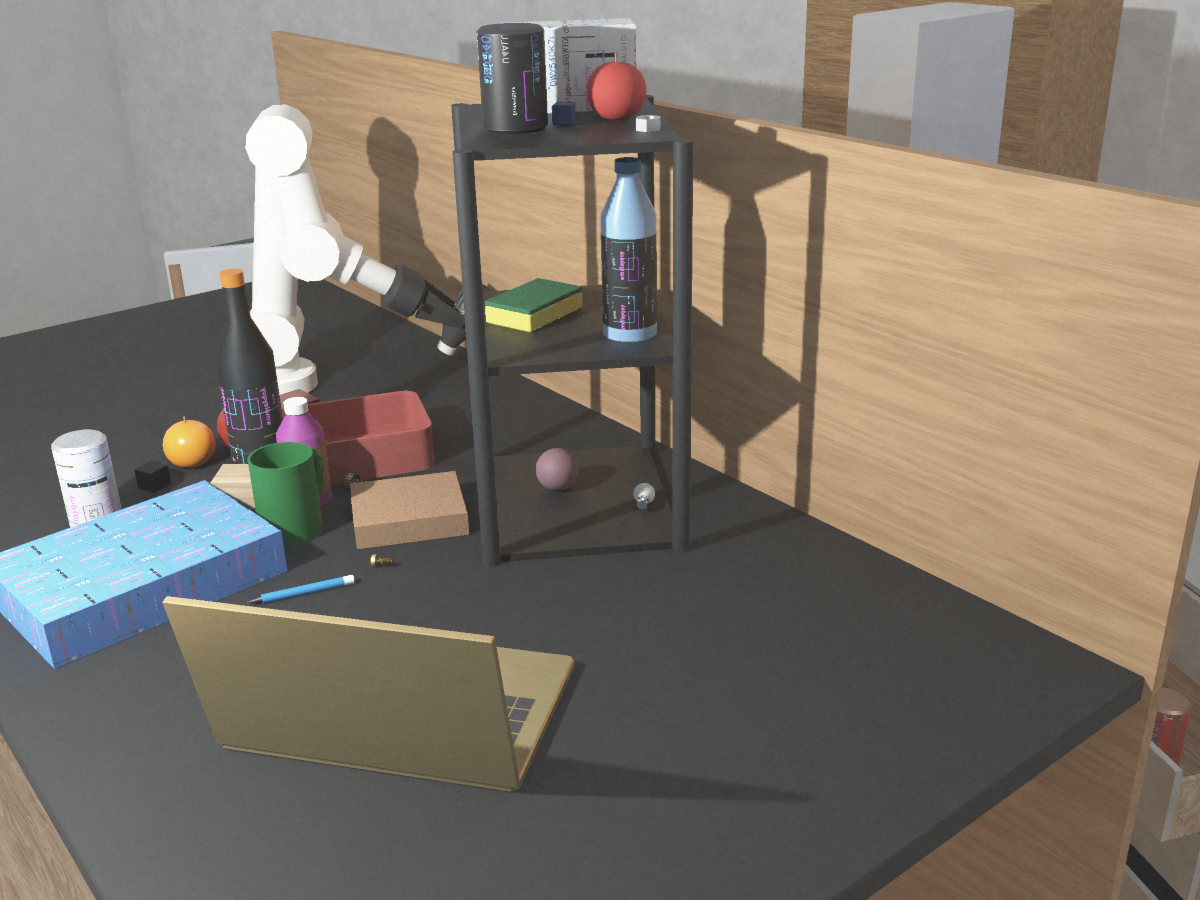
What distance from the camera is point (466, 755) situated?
112.4 cm

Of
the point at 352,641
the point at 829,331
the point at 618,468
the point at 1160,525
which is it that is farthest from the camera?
the point at 618,468

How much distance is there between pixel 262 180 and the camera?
73.77 inches

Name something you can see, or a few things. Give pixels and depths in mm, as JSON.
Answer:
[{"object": "box", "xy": [134, 570], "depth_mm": 1408}]

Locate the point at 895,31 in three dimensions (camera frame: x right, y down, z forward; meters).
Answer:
(0.536, -0.760, 2.255)

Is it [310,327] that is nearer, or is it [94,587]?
[94,587]

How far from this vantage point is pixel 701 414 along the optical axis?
172.5 cm

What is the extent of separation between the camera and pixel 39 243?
456.0 cm

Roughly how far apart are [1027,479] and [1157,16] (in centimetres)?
211.3

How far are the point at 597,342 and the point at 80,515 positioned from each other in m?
0.707

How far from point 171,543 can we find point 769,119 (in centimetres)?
249.8

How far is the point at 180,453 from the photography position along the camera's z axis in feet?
5.718

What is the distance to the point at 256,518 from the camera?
4.967ft

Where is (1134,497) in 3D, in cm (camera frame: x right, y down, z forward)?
(52.8, 4.7, 122.7)

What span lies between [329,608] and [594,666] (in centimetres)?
33.1

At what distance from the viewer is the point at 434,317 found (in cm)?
198.5

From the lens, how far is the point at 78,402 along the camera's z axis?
201.1 centimetres

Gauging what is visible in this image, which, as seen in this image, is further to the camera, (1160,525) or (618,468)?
(618,468)
